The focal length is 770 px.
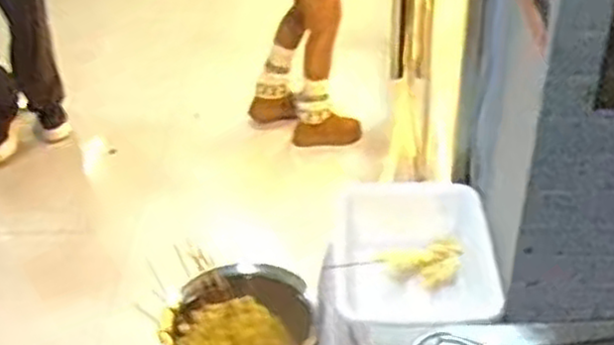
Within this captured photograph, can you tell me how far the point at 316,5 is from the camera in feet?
8.33

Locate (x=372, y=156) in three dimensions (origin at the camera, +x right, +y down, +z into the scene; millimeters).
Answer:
(250, -61, 2910)

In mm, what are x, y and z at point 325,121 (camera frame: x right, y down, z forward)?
(70, -184, 2801)

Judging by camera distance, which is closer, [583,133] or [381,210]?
[583,133]

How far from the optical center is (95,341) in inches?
83.41

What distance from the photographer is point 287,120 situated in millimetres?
2782

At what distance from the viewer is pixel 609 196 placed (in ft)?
3.67

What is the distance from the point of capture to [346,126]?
2.80 meters

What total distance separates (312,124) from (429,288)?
1.44 metres

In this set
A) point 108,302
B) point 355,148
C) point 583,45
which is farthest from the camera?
point 355,148

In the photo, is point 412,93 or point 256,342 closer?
point 256,342

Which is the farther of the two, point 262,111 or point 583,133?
point 262,111

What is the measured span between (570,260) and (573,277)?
0.094 ft

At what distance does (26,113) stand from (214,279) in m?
1.48

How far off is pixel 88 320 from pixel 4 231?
433 mm

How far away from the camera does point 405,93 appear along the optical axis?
9.113 ft

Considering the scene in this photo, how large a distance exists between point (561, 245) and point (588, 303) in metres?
0.10

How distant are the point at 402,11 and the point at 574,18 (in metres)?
1.81

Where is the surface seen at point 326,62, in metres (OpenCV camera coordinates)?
(0.071, -0.375, 2.670)

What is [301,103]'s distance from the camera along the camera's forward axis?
9.088 ft

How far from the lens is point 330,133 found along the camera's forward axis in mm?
2834

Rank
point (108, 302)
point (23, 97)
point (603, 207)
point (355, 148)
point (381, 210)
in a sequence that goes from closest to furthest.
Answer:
point (603, 207) → point (381, 210) → point (108, 302) → point (23, 97) → point (355, 148)

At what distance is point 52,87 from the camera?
8.970 feet
